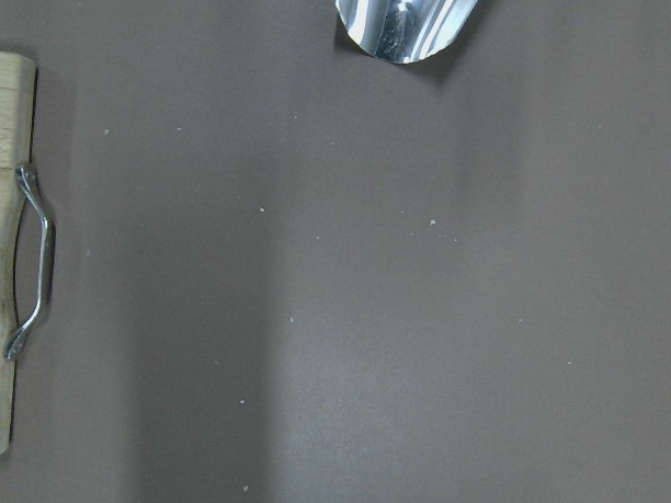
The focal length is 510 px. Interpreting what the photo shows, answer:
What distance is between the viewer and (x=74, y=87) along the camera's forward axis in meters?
0.301

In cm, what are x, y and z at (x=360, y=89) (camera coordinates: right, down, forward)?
(1.5, -9.6, 29.9)

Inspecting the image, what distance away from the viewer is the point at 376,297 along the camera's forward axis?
1.014 feet

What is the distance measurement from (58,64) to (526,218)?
0.294 m

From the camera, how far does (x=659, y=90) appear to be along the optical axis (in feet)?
0.972

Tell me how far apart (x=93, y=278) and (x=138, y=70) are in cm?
12.8

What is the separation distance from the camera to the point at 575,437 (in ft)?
1.034

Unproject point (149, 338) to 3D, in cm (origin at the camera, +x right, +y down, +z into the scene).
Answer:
(-11.4, 5.3, 31.3)

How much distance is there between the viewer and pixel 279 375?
31.4 cm

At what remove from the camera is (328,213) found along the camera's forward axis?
305 mm

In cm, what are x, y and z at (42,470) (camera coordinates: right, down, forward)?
(-18.5, 13.8, 32.1)

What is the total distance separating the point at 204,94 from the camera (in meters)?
0.301

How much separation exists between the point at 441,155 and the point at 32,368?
28.3 centimetres

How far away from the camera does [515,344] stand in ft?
1.019

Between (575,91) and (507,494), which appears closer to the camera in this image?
(575,91)

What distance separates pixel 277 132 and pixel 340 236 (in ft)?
0.238

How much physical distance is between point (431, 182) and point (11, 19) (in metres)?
0.267

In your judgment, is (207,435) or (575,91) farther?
(207,435)

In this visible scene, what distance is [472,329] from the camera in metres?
0.310

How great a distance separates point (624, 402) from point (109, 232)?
1.094 ft
